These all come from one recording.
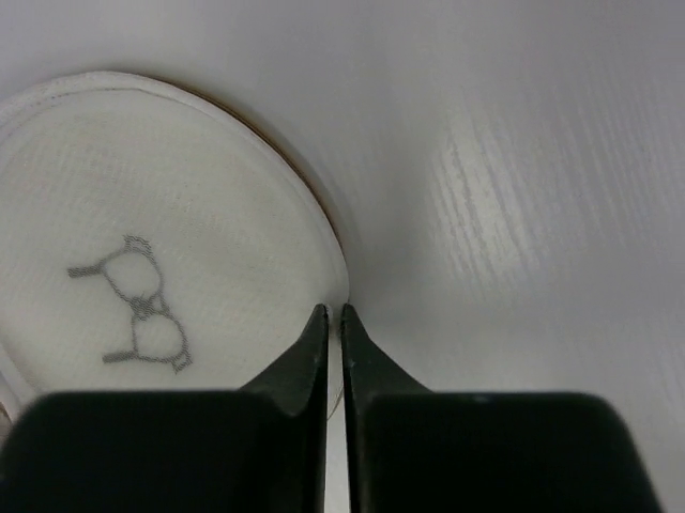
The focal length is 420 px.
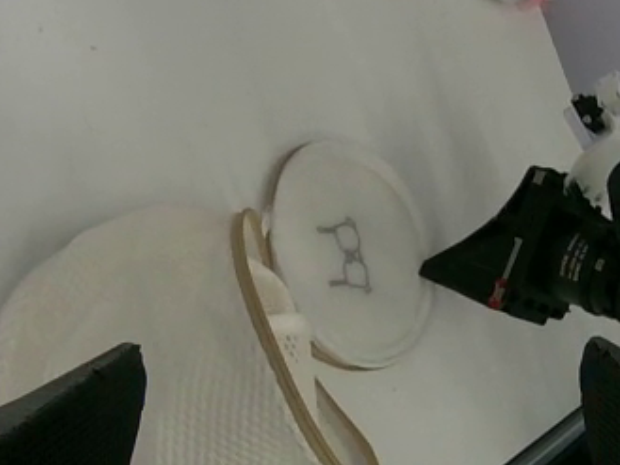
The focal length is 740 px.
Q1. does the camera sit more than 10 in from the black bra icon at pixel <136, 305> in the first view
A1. no

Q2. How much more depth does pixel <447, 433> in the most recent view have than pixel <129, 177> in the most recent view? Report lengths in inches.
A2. 4.2 in

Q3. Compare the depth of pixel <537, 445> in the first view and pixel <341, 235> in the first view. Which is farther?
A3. pixel <341, 235> in the first view

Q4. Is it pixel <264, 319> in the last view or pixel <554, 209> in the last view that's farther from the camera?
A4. pixel <554, 209> in the last view

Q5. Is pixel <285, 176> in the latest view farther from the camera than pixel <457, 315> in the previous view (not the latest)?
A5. yes

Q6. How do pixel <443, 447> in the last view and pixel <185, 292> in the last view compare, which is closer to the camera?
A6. pixel <185, 292> in the last view

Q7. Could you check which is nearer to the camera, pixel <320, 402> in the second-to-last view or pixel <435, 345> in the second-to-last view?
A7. pixel <320, 402> in the second-to-last view

